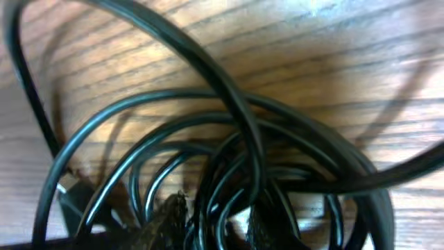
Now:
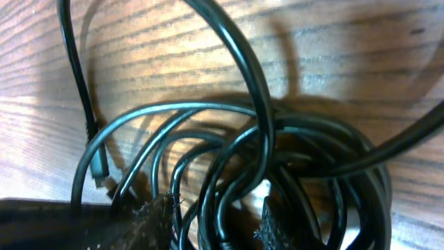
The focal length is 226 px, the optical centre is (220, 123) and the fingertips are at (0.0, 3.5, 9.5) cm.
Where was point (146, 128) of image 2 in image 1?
[116, 138]
